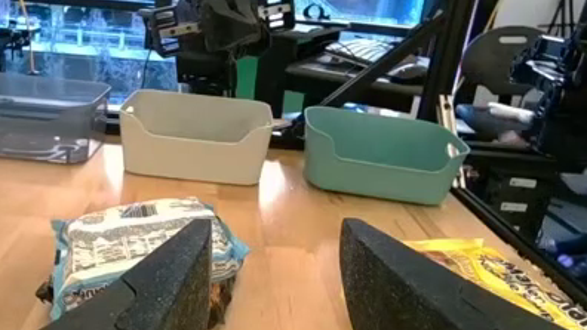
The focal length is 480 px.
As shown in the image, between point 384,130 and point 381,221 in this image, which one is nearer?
point 381,221

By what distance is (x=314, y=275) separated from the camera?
17.95 inches

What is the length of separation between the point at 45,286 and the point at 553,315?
14.39 inches

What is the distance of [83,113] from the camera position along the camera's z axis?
57.7 centimetres

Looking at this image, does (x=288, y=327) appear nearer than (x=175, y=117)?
Yes

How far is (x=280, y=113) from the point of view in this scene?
1.233 meters

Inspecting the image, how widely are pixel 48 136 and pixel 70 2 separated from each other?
2858 millimetres

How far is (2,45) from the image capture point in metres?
1.940

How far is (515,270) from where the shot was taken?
41.4 centimetres

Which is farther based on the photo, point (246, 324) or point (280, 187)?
point (280, 187)

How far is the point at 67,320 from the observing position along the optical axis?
59 mm

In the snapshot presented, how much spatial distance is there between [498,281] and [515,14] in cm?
317.0

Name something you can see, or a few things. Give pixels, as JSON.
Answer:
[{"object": "silvery packet", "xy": [140, 256]}]

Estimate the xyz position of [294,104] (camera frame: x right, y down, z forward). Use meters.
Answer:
(-0.002, -0.156, 1.238)

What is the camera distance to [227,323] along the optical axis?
37.2 cm

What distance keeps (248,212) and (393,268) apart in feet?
1.573

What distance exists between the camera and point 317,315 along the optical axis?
1.315 feet

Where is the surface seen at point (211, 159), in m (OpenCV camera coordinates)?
(-0.104, -0.008, 0.595)
